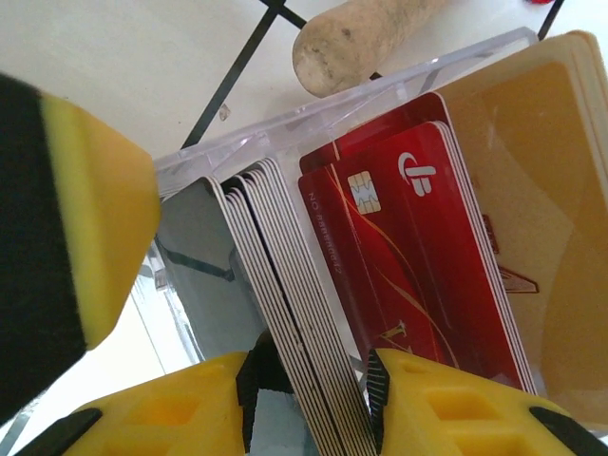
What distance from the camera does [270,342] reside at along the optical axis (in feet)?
0.271

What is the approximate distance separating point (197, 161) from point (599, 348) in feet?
0.405

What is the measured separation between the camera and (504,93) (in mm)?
80

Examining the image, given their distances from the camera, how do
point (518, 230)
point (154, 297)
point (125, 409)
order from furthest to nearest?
point (154, 297) → point (518, 230) → point (125, 409)

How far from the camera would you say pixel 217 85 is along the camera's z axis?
13.2 cm

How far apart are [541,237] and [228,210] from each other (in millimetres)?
70

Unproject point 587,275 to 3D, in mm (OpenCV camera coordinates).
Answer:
(62, 10, 81)

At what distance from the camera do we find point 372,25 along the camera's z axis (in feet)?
0.327

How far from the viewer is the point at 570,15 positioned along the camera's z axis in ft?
0.544

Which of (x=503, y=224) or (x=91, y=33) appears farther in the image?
(x=91, y=33)

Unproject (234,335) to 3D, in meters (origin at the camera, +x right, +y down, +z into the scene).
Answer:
(-0.018, 0.026, 0.095)

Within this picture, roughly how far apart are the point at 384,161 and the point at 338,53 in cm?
3.2

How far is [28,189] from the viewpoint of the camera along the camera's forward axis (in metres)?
0.043

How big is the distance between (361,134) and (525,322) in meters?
0.062

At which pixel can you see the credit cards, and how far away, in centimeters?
(408,257), 9.0 centimeters

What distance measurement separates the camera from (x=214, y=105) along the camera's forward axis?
131mm

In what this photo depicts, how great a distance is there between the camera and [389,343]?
104mm

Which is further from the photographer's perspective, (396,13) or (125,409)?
(396,13)
